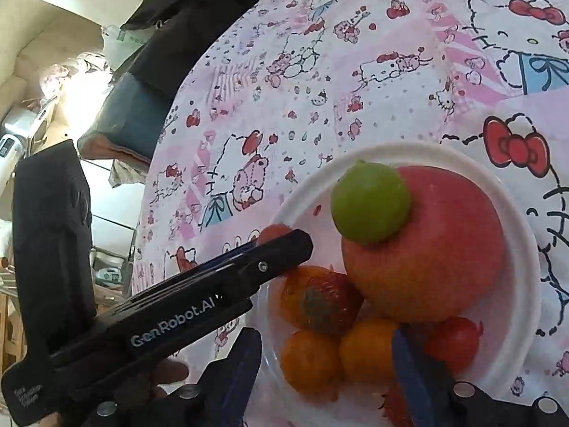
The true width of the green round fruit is 3.0 centimeters.
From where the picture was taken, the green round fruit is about 10.7 centimeters away.
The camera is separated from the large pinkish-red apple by 11.0 centimeters.
